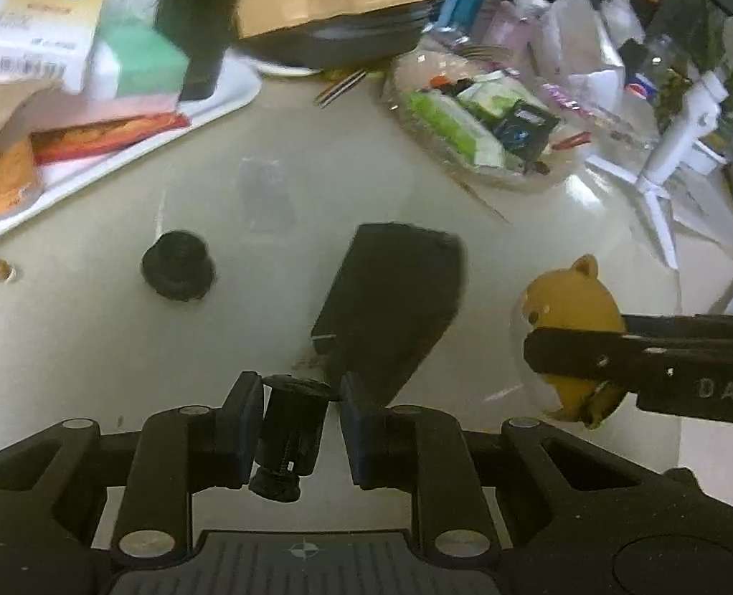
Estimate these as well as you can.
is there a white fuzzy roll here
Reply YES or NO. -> NO
